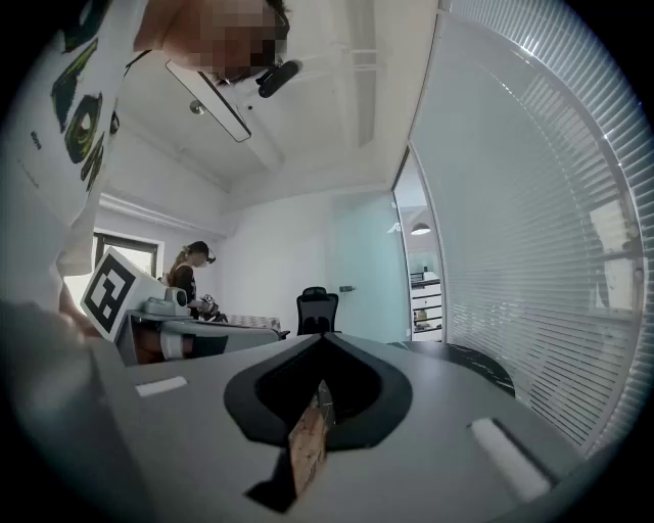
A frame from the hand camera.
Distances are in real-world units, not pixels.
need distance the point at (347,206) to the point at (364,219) 1.0 ft
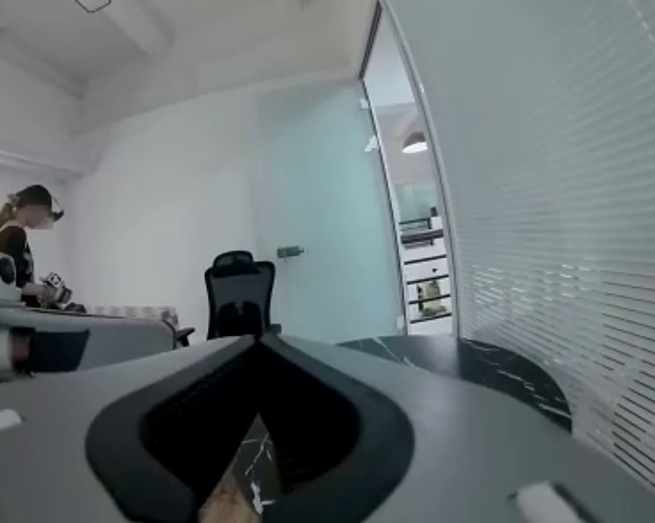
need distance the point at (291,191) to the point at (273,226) 1.0 ft
